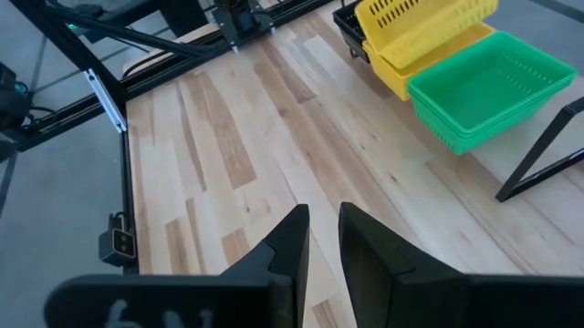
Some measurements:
Which way is the bright green basket at x=487, y=87, left or right of the gripper jaws? Answer: Right
From the camera, how far is the bright green basket at x=487, y=87? Answer: Approximately 17 inches
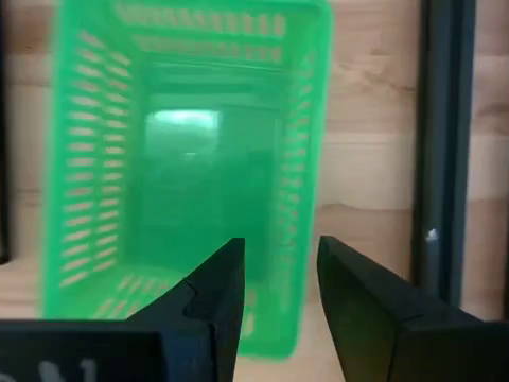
Which way is the bright green basket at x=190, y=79, left or right of the gripper jaws? Answer: Left
From the camera, how far is the bright green basket? Answer: Approximately 8 inches
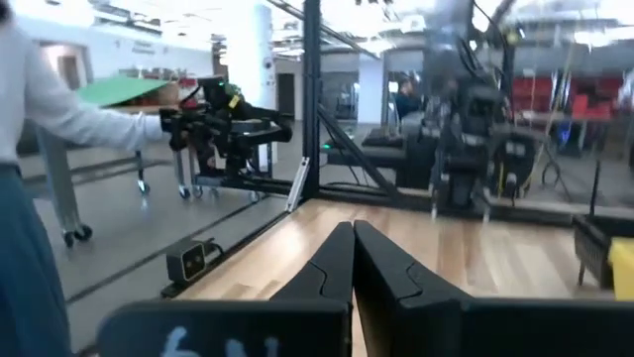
Which way is the black basket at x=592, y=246, left or right of the gripper jaws? Answer: Right
From the camera, how far is the black basket? Answer: Approximately 15 inches
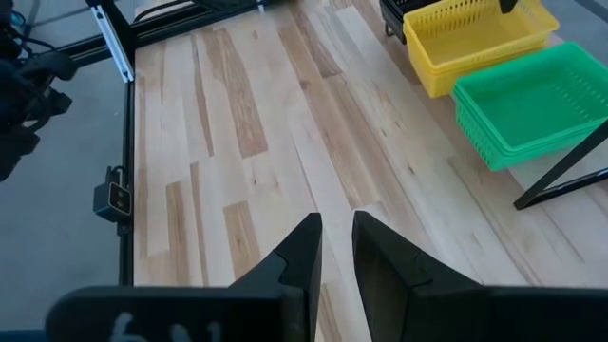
Which way is the bright green basket at x=533, y=101, left or right of the gripper jaws? Answer: Right
From the camera, how far is the bright green basket at x=533, y=101? Answer: Approximately 16 inches
